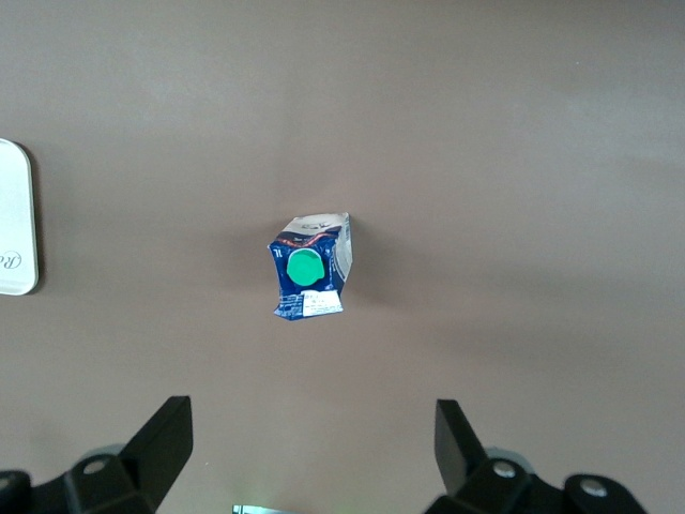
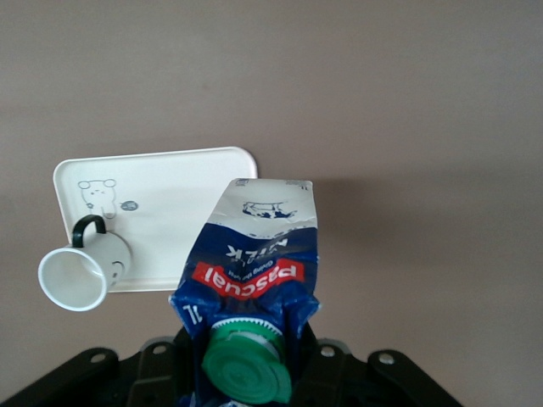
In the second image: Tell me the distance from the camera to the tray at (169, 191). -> Around 49.7cm.
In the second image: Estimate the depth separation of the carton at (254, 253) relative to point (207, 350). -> Approximately 4.6cm.
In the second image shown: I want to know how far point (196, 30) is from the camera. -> 43.7cm or so.
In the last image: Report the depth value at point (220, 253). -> Roughly 17.2cm.
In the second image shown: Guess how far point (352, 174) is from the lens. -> Around 47.7cm.
